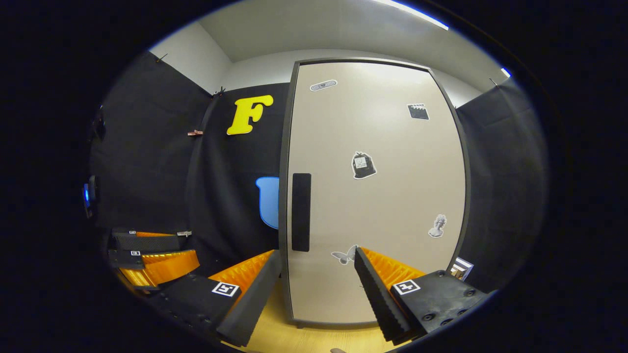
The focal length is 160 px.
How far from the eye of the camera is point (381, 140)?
0.843 feet

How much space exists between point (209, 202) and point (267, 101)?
75.8 centimetres

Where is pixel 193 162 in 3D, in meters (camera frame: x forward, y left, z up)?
(0.727, 0.732, 0.124)

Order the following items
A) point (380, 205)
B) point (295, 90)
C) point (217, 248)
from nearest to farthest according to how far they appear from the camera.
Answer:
1. point (380, 205)
2. point (295, 90)
3. point (217, 248)

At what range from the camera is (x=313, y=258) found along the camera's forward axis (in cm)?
25.9

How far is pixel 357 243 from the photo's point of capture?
24.8 centimetres

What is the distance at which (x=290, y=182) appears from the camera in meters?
0.28

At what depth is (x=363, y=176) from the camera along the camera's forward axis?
10.15 inches

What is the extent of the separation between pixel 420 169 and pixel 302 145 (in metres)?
0.23

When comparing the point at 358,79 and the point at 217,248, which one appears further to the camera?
the point at 217,248

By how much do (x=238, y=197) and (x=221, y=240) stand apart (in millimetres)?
331

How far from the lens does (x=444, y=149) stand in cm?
23.1

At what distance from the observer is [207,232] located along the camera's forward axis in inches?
27.93

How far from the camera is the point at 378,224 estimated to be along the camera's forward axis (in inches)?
9.65

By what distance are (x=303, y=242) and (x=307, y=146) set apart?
20.0 cm

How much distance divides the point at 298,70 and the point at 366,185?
36.6cm

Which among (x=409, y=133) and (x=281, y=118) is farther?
(x=281, y=118)

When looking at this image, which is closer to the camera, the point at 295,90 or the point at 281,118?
the point at 295,90

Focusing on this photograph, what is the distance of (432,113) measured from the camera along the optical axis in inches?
9.47

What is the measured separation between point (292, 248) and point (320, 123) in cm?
27.6

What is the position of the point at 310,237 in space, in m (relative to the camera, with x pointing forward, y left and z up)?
(0.264, 0.008, -0.116)

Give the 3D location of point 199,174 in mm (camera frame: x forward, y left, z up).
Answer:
(742, 677, 40)

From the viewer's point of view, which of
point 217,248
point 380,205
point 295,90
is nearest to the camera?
point 380,205
